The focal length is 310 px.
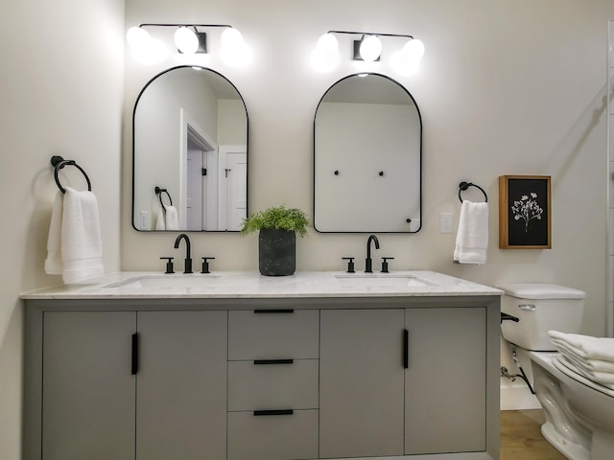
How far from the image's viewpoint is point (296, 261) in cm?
168

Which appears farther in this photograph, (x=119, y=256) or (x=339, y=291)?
(x=119, y=256)

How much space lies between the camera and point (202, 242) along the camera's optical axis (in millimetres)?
1651

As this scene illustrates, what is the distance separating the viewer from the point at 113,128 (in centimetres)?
154

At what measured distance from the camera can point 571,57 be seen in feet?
5.83

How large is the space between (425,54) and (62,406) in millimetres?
2312

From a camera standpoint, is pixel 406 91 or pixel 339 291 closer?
pixel 339 291

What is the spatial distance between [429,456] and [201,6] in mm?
2365

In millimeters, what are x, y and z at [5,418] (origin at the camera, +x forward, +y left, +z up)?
(995, 980, -613)

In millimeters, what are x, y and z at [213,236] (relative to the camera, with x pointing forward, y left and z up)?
(1656, 506, -34)

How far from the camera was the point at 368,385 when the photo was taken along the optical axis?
115 cm

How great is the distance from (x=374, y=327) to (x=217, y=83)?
1.45 metres

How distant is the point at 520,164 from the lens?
175cm

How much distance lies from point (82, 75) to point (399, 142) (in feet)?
5.02

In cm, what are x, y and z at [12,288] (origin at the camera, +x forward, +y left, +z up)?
(101, 97, -20)

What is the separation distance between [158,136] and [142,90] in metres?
0.26

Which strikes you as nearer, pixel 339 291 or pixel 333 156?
pixel 339 291

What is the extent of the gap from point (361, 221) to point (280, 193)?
1.54 ft

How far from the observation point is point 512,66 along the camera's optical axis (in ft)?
5.75

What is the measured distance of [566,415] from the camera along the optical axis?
1353 millimetres

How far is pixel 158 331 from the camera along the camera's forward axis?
111cm
